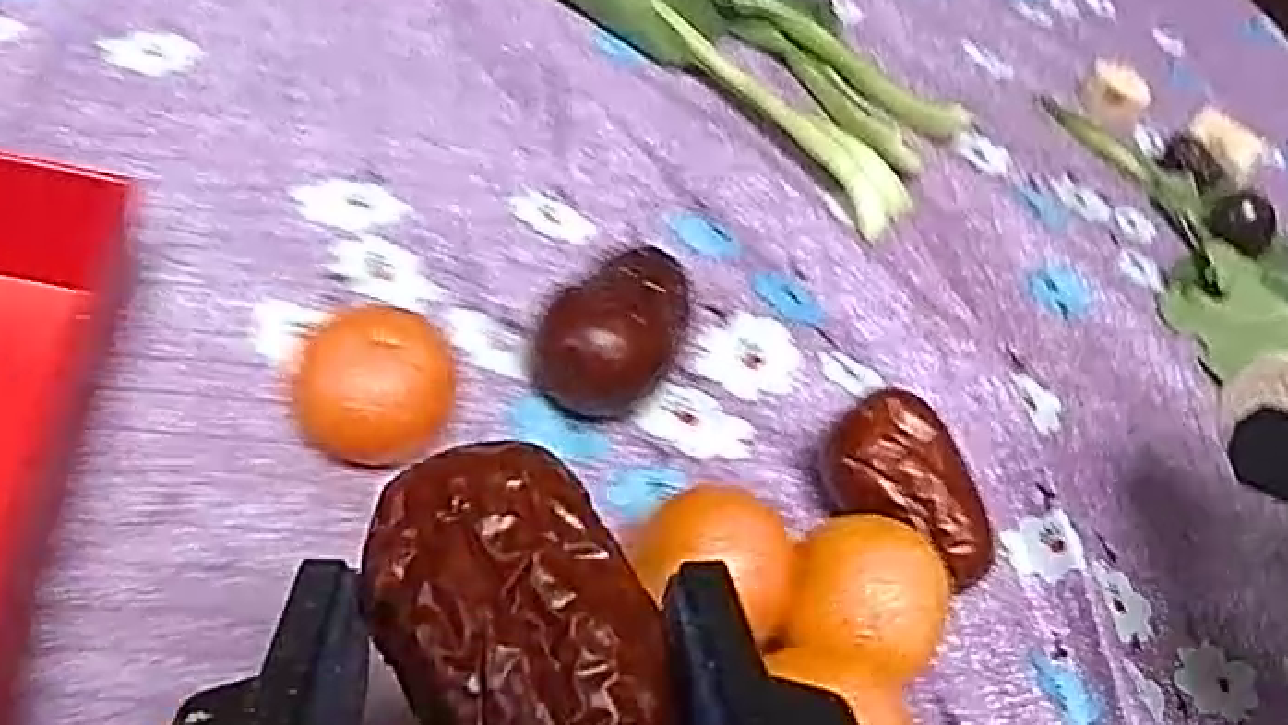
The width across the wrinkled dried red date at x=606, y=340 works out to 2.7 cm.
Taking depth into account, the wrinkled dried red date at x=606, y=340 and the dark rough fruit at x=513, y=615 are 13.4 cm apart.
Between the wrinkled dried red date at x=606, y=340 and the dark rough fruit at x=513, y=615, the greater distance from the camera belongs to the wrinkled dried red date.
